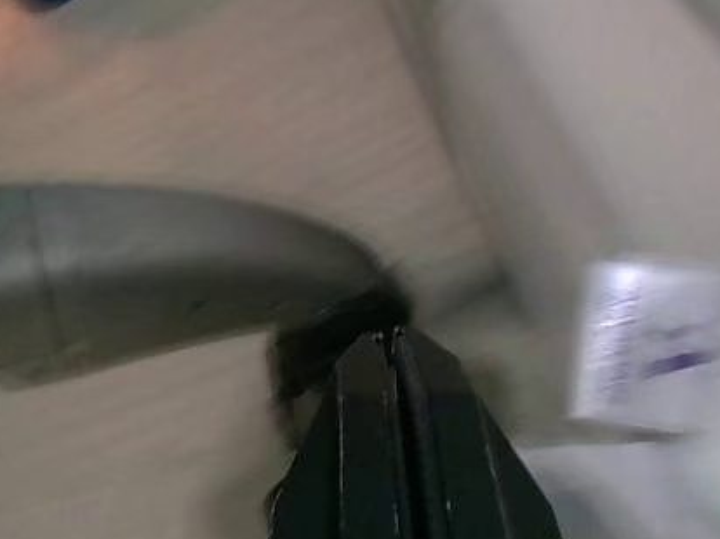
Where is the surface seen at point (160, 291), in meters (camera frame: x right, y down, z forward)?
(-0.102, 0.011, 0.353)

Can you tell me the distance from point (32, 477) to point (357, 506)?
93.8 centimetres

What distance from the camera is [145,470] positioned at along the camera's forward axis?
0.831 m

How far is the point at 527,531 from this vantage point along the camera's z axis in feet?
0.238

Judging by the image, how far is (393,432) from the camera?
8.2 cm

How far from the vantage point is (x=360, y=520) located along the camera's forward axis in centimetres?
7.1

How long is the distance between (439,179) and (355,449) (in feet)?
2.648

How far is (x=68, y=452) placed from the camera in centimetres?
87.6

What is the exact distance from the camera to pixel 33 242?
0.317 meters

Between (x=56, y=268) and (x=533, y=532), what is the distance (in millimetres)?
296

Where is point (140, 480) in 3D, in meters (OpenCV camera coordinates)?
(-0.265, 0.252, 0.828)

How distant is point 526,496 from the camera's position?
7.6cm

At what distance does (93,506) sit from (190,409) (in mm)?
164

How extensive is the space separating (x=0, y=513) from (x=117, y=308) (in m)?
0.683

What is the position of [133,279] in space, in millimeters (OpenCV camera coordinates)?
(-113, 5, 342)

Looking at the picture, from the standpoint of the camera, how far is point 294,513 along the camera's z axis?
0.241 ft

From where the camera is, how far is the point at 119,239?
339mm
